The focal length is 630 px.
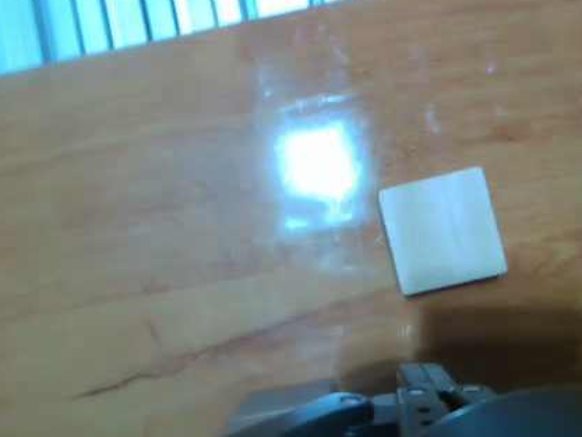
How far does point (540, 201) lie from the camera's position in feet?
1.29

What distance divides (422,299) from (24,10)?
327mm

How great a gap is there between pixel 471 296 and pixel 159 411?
0.710 feet

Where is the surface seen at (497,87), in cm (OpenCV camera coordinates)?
(13.1, -8.3, 39.8)

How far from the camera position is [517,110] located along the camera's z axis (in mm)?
396

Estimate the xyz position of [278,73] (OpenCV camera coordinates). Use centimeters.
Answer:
(-0.8, -9.5, 41.4)

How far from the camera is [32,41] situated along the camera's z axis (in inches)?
17.17

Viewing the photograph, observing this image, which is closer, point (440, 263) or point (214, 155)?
point (440, 263)

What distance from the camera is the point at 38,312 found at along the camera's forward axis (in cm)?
42.9

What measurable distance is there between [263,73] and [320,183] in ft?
0.27

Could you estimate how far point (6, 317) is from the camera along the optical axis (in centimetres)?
43.1

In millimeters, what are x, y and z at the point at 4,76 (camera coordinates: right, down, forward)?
(-191, -95, 435)

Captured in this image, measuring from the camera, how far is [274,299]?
41.1 centimetres

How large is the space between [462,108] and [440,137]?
0.91 inches

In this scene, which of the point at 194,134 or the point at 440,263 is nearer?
the point at 440,263

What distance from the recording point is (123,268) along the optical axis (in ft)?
1.39

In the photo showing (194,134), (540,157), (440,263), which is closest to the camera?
(440,263)

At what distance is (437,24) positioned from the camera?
1.325 ft

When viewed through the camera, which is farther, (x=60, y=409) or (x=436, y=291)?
(x=60, y=409)

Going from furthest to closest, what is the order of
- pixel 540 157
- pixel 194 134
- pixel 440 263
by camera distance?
pixel 194 134
pixel 540 157
pixel 440 263

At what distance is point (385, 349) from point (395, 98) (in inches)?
6.36

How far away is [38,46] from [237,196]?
0.555ft

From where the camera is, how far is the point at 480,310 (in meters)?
0.40
